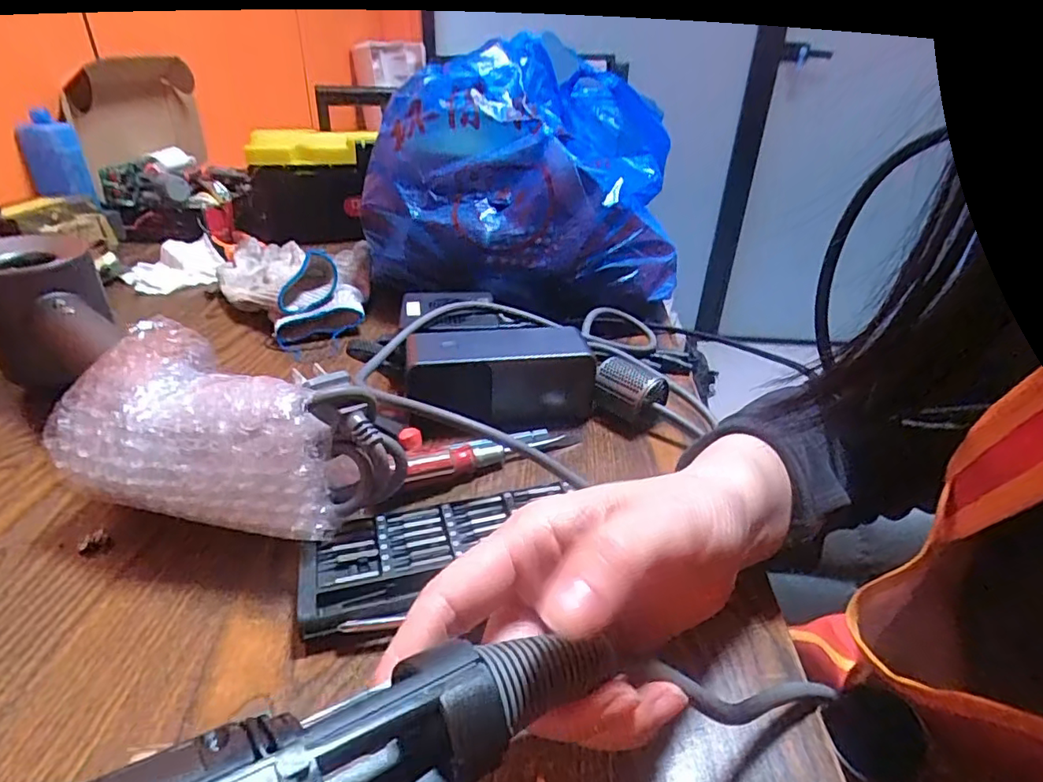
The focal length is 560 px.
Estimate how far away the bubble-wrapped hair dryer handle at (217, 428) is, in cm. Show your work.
Opposite edges: (67, 389), (340, 523)
Actual size: about 15.7 cm
Size in pixels = sqrt((340 - 67)^2 + (523 - 389)^2) = 304 px
Distance from the camera = focal length * actual size / size in pixels = 560 * 15.7 / 304 = 28.9 cm
